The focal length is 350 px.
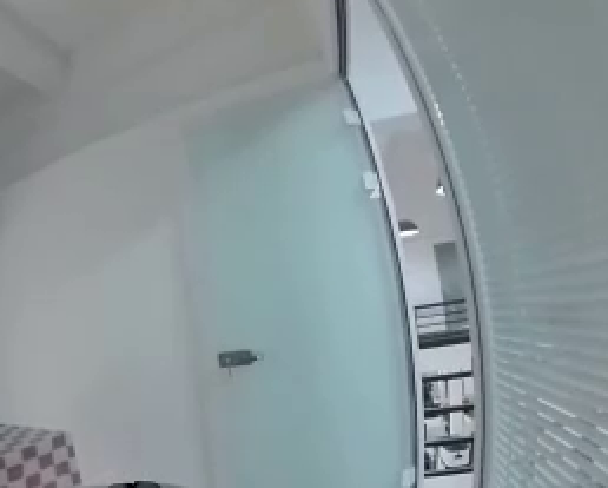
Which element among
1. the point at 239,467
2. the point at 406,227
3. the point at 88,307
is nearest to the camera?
the point at 239,467

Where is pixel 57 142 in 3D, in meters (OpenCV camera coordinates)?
(-1.624, -0.796, 2.071)

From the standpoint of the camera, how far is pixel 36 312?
1.855 meters

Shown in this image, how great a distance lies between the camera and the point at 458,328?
78.00 inches

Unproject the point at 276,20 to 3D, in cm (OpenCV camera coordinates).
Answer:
(-6.8, -132.7, 207.8)

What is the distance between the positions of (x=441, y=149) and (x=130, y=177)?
5.572 ft

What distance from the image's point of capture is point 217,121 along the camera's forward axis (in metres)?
1.944

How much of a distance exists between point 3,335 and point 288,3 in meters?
2.957

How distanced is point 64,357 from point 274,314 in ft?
4.494

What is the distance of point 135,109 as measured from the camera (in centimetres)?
204.3

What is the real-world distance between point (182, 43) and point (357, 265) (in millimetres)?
1706

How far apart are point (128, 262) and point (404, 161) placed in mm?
1752

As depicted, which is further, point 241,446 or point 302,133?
point 302,133

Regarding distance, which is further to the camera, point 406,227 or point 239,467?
point 406,227

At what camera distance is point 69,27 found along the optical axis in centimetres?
201.9

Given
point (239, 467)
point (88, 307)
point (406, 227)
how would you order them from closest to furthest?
point (239, 467) < point (88, 307) < point (406, 227)

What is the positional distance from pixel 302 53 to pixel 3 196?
7.560 ft

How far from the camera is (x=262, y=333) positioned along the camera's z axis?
172.4cm

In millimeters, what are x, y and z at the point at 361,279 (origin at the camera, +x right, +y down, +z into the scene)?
(269, 159, 1758)

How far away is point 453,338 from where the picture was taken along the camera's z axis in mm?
1979

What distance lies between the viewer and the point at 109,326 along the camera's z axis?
5.902 feet

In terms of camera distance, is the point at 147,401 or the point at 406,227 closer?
the point at 147,401

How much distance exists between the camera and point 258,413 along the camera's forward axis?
1.654m
